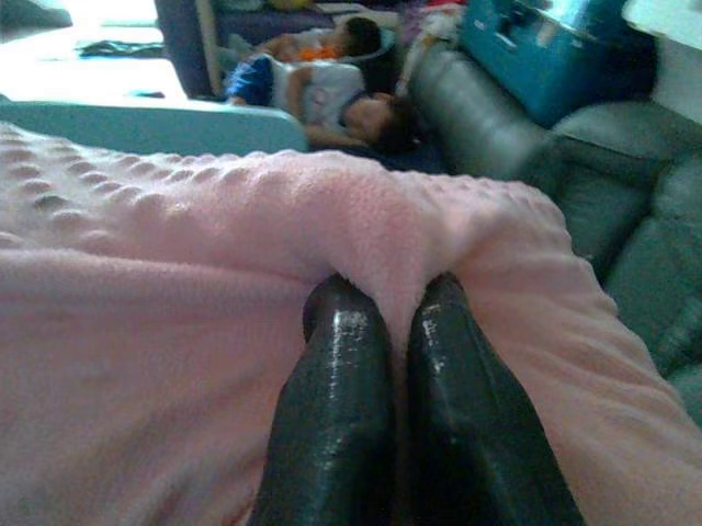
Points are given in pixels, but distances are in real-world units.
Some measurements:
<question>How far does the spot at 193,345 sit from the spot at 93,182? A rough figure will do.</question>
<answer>3 inches</answer>
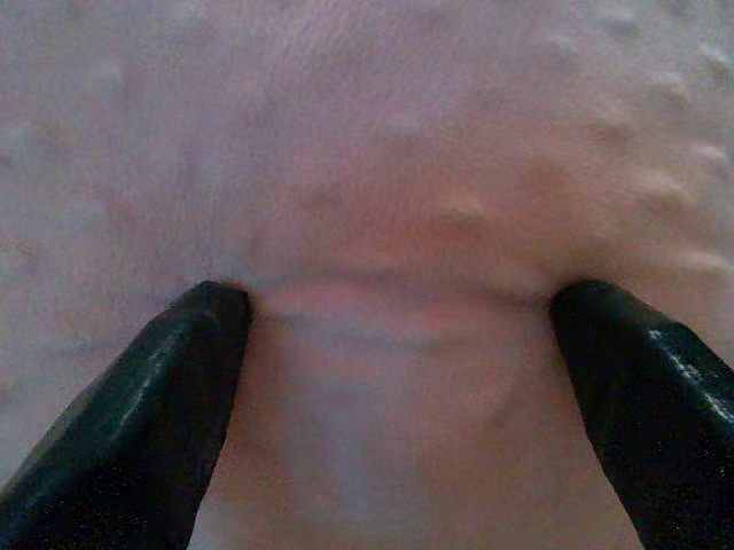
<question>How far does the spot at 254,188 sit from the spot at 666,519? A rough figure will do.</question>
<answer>3 inches</answer>
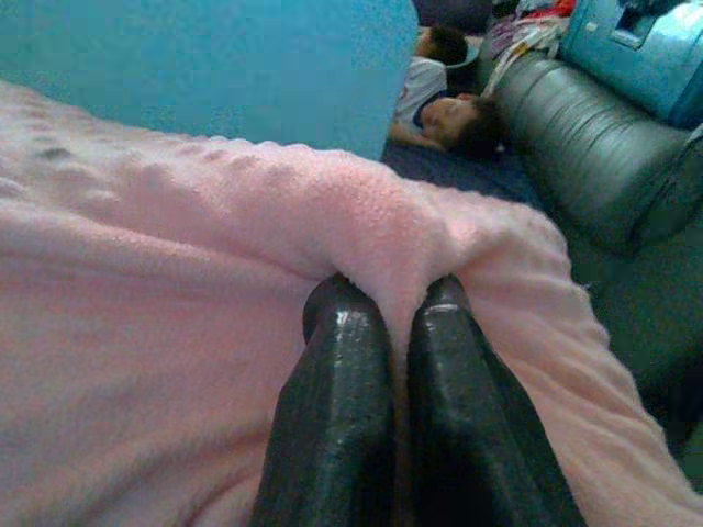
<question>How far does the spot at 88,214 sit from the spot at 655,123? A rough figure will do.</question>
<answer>33 inches</answer>
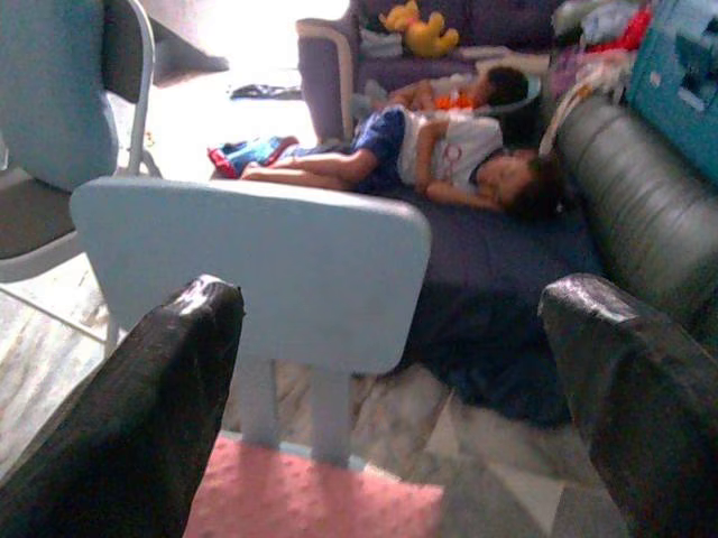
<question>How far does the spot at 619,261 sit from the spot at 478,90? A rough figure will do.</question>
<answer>29 inches</answer>
